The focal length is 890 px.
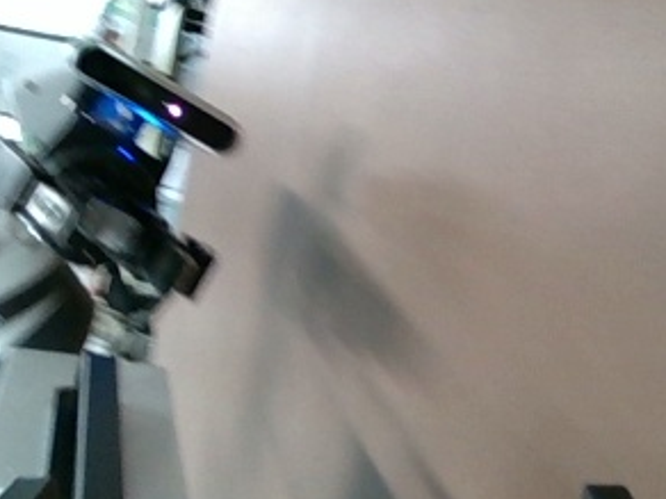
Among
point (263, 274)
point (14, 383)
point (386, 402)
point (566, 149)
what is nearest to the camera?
point (566, 149)

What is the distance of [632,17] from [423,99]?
18.7cm

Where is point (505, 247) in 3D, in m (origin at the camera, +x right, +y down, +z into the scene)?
(0.070, -0.001, 0.355)

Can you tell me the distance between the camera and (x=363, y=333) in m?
0.507

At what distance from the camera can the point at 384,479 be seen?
1.479ft

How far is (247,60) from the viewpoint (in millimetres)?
1036

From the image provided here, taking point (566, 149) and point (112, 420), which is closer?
point (566, 149)

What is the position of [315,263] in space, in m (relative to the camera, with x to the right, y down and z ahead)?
(-0.011, 0.009, 0.624)

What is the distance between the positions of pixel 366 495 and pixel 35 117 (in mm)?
271

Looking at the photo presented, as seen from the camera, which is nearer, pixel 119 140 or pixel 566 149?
pixel 566 149

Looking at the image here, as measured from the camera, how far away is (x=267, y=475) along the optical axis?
67.1 cm

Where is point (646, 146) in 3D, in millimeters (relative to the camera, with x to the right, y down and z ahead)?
(99, -32, 271)

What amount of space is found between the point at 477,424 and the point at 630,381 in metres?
0.103

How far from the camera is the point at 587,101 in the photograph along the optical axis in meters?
0.308

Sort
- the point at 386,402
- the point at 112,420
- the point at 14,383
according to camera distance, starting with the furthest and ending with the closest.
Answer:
1. the point at 386,402
2. the point at 14,383
3. the point at 112,420

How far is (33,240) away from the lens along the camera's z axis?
0.486 metres

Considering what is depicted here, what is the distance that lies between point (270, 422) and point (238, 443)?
114mm

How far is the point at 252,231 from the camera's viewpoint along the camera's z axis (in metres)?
0.859

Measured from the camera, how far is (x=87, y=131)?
0.489m

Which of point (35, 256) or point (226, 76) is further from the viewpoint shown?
point (226, 76)

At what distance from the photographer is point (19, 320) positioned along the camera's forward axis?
18.96 inches

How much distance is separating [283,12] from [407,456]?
0.555m

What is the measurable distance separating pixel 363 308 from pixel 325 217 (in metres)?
0.123
